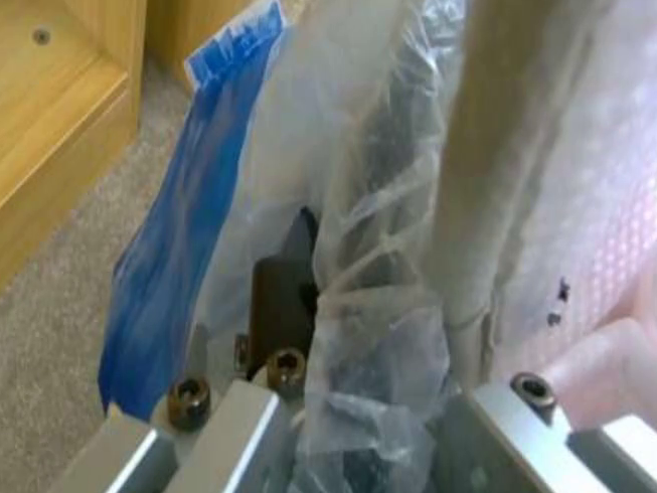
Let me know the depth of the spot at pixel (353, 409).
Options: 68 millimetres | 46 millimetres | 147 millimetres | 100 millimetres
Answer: 100 millimetres
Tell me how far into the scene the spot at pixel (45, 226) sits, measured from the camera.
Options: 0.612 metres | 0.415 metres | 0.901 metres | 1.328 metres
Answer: 0.415 metres
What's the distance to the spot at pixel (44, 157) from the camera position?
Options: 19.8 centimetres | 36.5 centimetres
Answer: 36.5 centimetres
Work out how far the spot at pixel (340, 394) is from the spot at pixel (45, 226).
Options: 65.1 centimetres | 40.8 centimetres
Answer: 40.8 centimetres
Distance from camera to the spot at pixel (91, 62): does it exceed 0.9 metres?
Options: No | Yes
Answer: No
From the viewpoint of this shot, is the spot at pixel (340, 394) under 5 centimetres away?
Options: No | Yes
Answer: No
